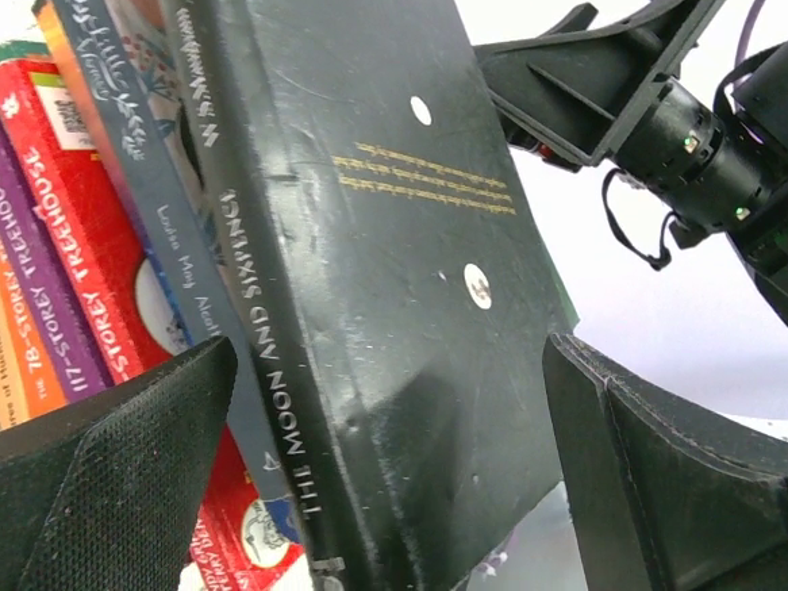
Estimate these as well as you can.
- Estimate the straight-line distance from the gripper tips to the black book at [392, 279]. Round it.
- 2 centimetres
